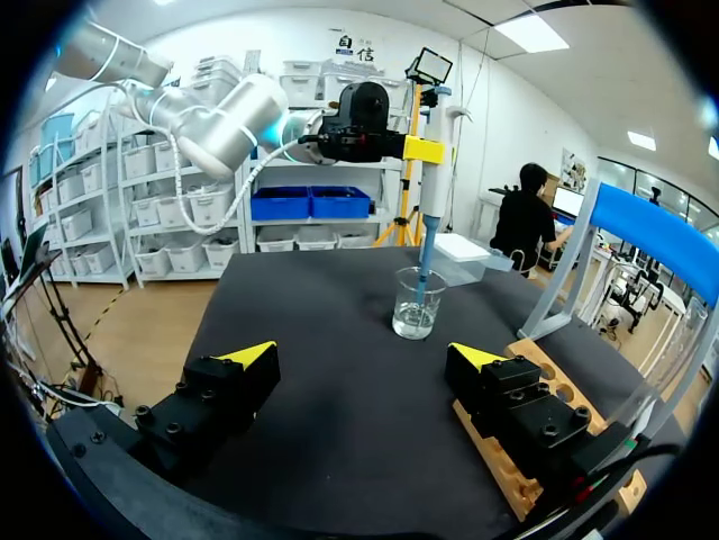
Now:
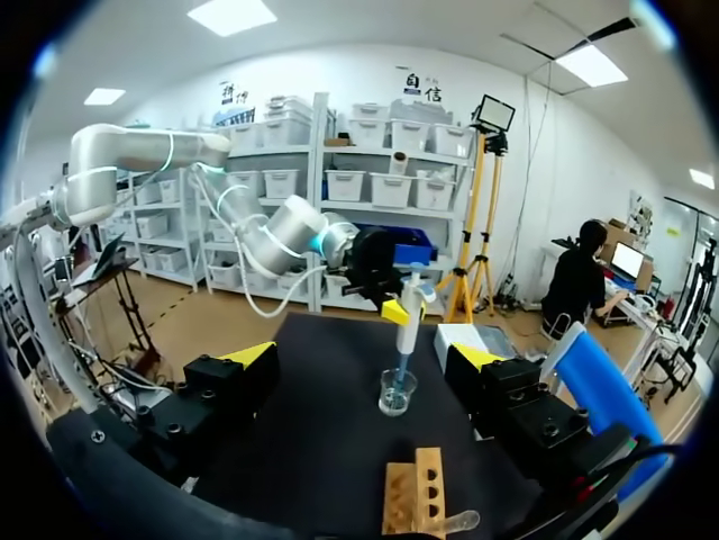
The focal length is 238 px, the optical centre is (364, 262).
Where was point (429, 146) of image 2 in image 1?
hidden
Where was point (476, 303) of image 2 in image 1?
hidden
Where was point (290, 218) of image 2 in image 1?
[253, 93]
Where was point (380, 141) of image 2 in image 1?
[312, 95]
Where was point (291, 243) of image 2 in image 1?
[251, 124]
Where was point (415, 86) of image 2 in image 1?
[347, 46]
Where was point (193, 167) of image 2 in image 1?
[127, 85]
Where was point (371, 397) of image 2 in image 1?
[379, 322]
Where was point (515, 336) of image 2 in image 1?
hidden
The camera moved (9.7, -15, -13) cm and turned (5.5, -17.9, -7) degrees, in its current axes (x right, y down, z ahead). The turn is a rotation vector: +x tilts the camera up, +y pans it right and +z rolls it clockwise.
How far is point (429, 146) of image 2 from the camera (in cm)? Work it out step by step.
Same point in image 1: hidden, so can't triangulate
Depth ≈ 168.7 cm
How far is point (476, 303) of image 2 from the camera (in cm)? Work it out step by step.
Same point in image 1: hidden, so can't triangulate
Depth ≈ 223.6 cm
